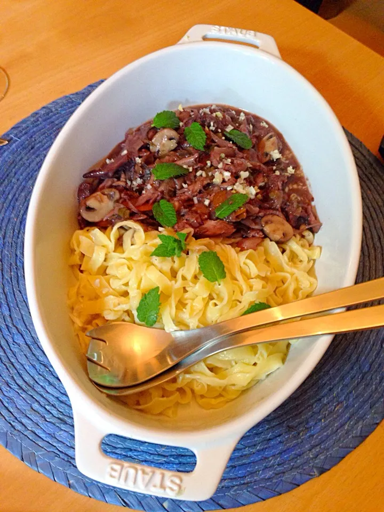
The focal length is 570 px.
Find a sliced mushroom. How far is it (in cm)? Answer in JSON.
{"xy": [98, 205], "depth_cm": 44.3}
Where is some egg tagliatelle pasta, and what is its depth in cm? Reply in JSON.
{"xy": [188, 302], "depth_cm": 42.3}
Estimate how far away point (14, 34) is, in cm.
55.8
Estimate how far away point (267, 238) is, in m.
0.449
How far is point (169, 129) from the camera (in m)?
0.465
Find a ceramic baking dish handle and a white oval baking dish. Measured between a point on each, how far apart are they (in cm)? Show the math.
Ceramic baking dish handle: at (148, 474), depth ≈ 33.6 cm
White oval baking dish: at (60, 223), depth ≈ 42.4 cm
Difference in the image plane ≈ 16.9 cm
Depth difference = 42.4 - 33.6 = 8.8 cm
Straight-line distance = √(difference in the image plane² + depth difference²) = √(16.9² + 8.8²) = 19.1 cm
